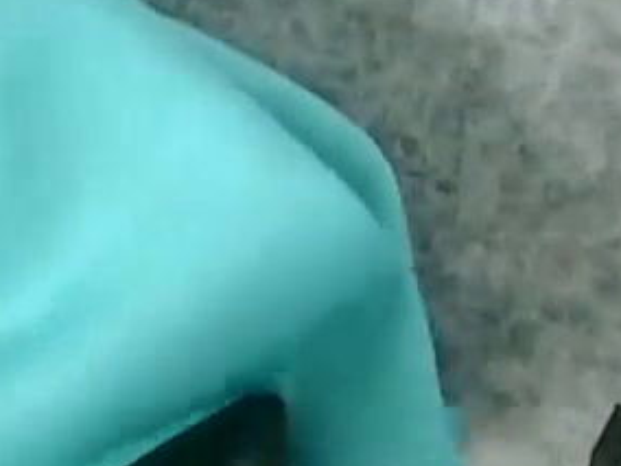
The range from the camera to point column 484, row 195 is 115 millimetres.
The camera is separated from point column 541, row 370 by 123 millimetres.
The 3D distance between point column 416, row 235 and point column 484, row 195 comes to 9 millimetres.
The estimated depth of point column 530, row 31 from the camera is 107 millimetres.
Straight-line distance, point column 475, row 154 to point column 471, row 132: 3 millimetres.
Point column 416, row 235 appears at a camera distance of 117 millimetres.
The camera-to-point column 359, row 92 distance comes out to 111 millimetres.
